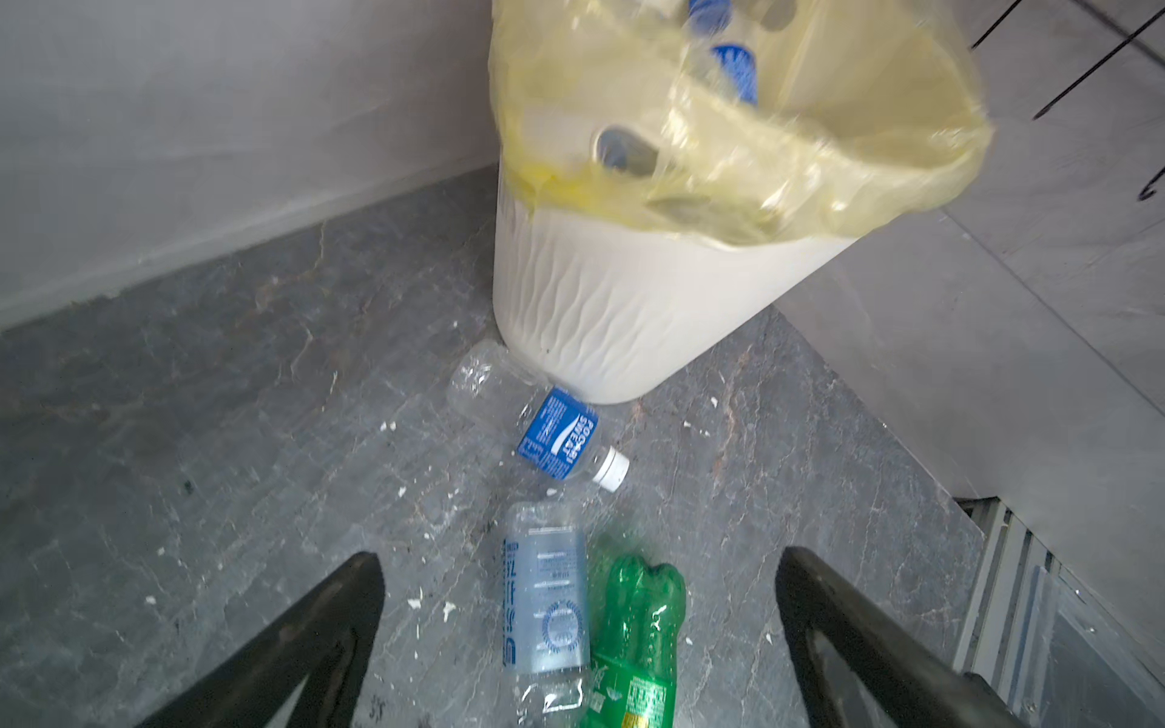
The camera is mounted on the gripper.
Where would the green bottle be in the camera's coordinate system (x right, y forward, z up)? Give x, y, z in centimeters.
(3.5, 27.9, -19.6)
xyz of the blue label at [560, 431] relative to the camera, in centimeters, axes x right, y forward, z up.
(-1.7, 32.3, -6.4)
